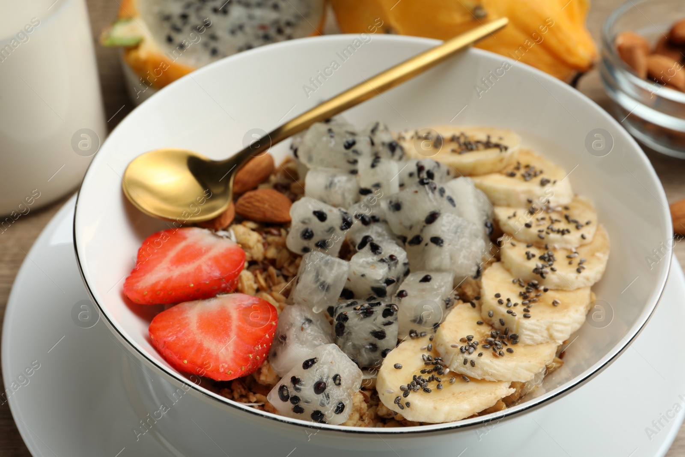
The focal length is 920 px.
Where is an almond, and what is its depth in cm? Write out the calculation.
Pixel: (264, 206)
Endpoints: (236, 203), (290, 209)
Span in the image = √((290 − 236)² + (209 − 203)²) = 54 px
Actual span ≈ 1.7 cm
Distance = focal length × actual span / span in the image = 920 × 1.7 / 54 = 29.0 cm
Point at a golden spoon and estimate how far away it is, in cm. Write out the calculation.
Pixel: (212, 179)
Endpoints: (135, 206), (505, 22)
Span in the image = √((505 − 135)² + (206 − 22)²) = 413 px
Actual span ≈ 12.7 cm
Distance = focal length × actual span / span in the image = 920 × 12.7 / 413 = 28.3 cm
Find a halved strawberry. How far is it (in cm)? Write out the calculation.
Pixel: (215, 336)
Endpoints: (153, 340), (275, 330)
Span in the image = √((275 − 153)² + (340 − 330)²) = 122 px
Actual span ≈ 3.2 cm
Distance = focal length × actual span / span in the image = 920 × 3.2 / 122 = 24.1 cm
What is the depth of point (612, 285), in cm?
26.0
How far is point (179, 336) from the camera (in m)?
0.239
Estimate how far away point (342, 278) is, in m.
0.253
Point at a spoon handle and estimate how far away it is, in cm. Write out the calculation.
Pixel: (370, 89)
Endpoints: (224, 161), (507, 19)
Span in the image = √((507 − 224)² + (161 − 19)²) = 317 px
Actual span ≈ 10.2 cm
Distance = focal length × actual span / span in the image = 920 × 10.2 / 317 = 29.6 cm
